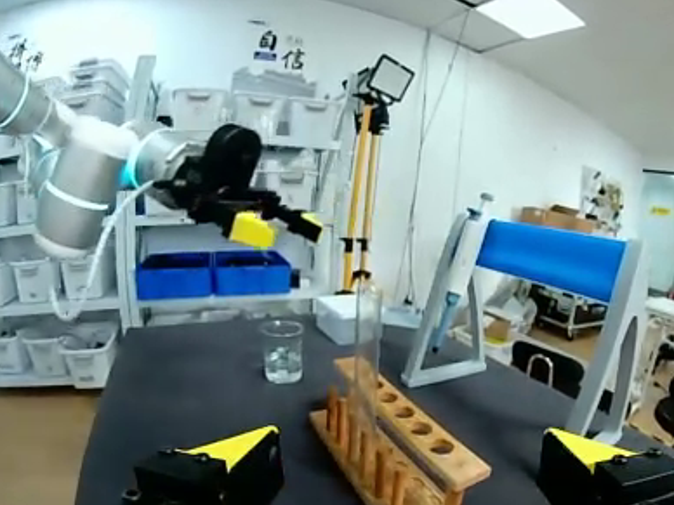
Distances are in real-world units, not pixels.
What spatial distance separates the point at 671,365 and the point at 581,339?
0.97m

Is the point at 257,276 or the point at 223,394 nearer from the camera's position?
the point at 223,394

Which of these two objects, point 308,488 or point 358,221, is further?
point 358,221

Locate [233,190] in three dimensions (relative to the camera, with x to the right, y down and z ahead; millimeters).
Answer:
(-123, -75, 418)

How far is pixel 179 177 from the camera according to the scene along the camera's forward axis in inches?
16.45

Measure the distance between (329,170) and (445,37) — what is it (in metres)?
1.73

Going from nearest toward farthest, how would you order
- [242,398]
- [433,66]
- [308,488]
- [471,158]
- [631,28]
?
[308,488] → [242,398] → [631,28] → [433,66] → [471,158]

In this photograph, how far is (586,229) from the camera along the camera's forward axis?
10.936 ft

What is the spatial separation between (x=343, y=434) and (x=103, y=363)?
1768 millimetres

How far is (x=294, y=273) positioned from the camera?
83.57 inches

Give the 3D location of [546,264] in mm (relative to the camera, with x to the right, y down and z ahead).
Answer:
(239, 9, 373)

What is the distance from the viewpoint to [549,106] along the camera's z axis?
334.3 cm

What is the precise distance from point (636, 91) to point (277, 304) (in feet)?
12.90

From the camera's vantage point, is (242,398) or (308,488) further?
(242,398)

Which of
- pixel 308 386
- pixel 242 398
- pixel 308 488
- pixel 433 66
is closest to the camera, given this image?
pixel 308 488

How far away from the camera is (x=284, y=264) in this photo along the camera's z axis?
6.988 ft

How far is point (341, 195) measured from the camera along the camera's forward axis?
6.701 ft

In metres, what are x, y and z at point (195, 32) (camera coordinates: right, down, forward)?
(-1.054, -1.535, 2.079)

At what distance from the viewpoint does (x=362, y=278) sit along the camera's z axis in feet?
7.35

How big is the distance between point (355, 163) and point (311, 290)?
0.76m

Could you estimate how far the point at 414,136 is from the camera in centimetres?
278.5

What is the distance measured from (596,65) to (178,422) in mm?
3758

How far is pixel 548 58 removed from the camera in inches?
103.97
